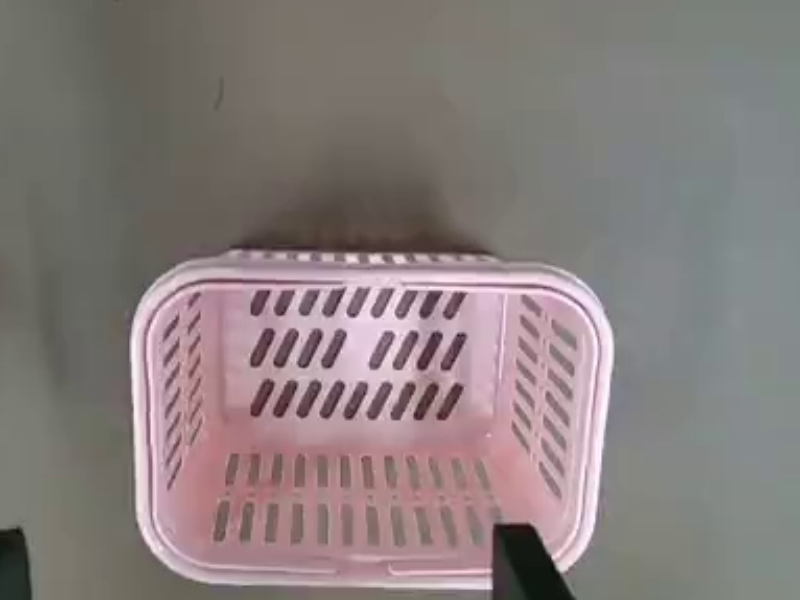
**teleop here, will the pink basket fit between the pads at 200 millimeters open? True or false?**
false

